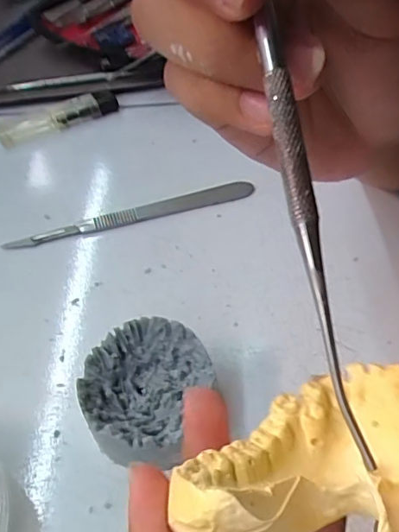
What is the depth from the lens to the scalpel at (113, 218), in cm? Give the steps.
Edge pixels: (4, 249), (254, 186)
True span across the line of sight ~ 14.4 cm
Apparent span = sqrt((254 - 4)**2 + (249 - 186)**2) = 258 px
Focal length ~ 520 px
Depth = focal length * true span / apparent span = 520 * 14.4 / 258 = 29.0 cm
